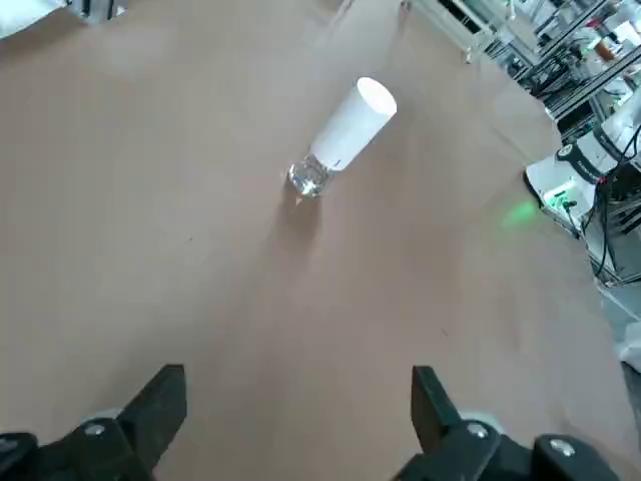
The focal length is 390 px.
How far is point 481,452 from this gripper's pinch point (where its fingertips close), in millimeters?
81

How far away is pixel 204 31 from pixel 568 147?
3.011 ft

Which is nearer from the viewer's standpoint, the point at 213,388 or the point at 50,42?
the point at 213,388

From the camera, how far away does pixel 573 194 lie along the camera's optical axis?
101.1 centimetres

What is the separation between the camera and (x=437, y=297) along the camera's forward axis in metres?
0.631

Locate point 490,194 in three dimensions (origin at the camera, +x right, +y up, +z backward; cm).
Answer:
(39.8, 12.1, -91.9)

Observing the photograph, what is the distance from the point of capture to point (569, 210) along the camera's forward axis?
105.0 centimetres

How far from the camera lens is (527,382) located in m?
0.648

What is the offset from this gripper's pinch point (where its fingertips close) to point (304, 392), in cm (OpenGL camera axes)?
(-1.1, -11.1, -27.3)

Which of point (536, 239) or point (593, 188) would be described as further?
point (593, 188)

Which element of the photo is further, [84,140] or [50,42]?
[50,42]

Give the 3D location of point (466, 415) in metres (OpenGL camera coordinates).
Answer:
(0.201, -0.236, -0.538)

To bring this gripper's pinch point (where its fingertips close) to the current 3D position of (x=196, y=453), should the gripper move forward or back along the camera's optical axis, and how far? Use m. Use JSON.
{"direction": "forward", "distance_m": 0.188}

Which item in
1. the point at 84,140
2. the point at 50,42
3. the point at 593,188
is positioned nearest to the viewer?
the point at 84,140

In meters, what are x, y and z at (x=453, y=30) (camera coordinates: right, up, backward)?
(0.460, 0.758, -1.356)

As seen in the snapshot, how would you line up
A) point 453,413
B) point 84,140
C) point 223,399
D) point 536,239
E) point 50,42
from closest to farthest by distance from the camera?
point 453,413 < point 223,399 < point 84,140 < point 50,42 < point 536,239

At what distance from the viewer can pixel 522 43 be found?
2.034m

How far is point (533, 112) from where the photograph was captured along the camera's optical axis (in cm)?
144.7

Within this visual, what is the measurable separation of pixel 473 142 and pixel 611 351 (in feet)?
1.919

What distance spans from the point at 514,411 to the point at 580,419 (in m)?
0.182

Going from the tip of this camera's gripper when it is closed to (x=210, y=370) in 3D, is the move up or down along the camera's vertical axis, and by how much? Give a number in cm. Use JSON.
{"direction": "down", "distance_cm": 7.3}

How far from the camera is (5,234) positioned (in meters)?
0.348

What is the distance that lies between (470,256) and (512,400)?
263 millimetres

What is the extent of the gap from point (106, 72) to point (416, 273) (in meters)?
0.524

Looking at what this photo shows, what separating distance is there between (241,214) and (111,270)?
6.73 inches

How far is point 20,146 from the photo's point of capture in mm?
394

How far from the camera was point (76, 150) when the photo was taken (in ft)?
1.390
